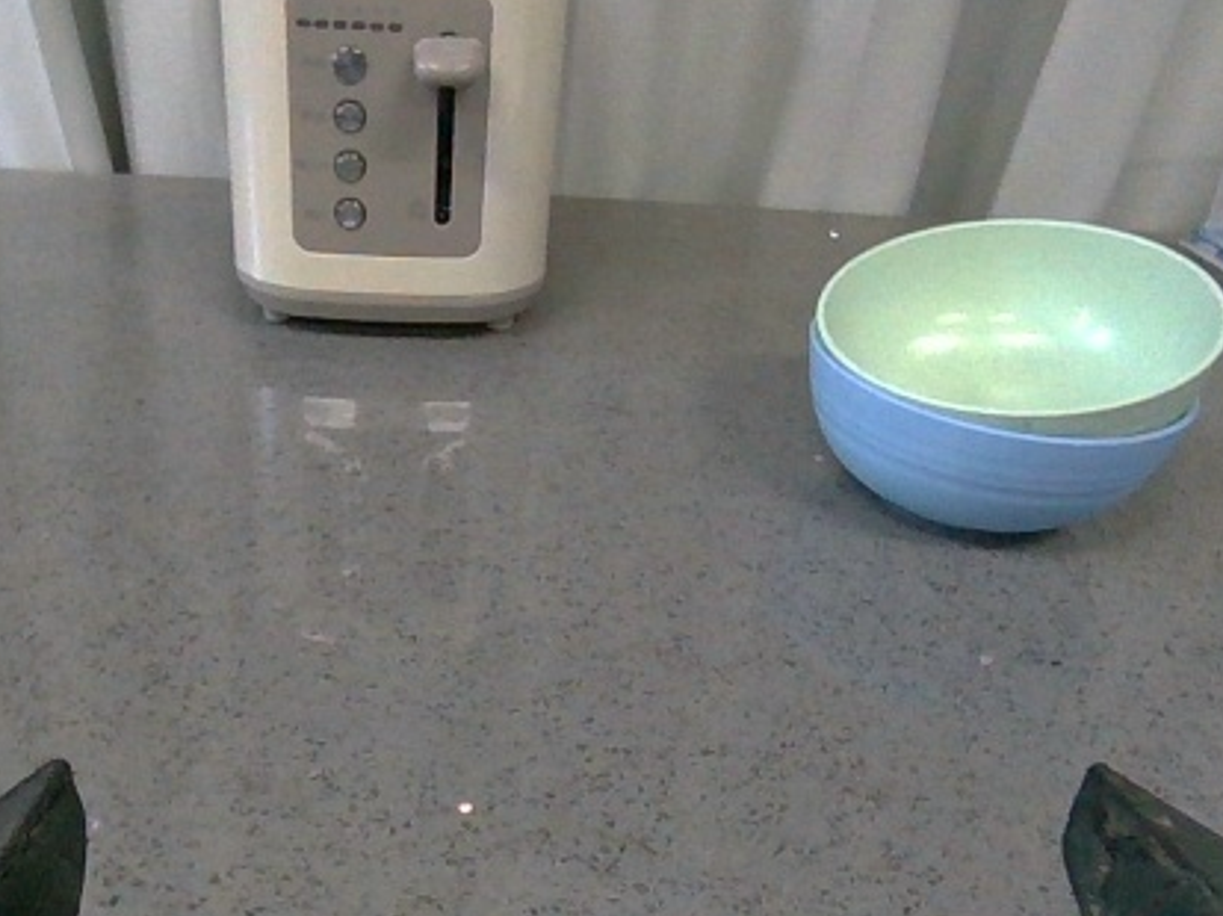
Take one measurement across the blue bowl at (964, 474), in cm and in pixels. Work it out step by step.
Actual size ≈ 10.7 cm
Edges: (818, 413), (1144, 481)
Size in the image = √((1144 - 818)² + (481 - 413)²) = 333 px
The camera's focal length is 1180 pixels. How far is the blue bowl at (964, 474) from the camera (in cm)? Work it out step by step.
Depth = focal length × actual size / size in the image = 1180 × 10.7 / 333 = 37.9 cm
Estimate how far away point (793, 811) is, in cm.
30.6
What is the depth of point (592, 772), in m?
0.316
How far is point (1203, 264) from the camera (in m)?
0.730
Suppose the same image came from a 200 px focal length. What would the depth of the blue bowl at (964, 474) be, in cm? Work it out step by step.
Depth = focal length × actual size / size in the image = 200 × 10.7 / 333 = 6.4 cm
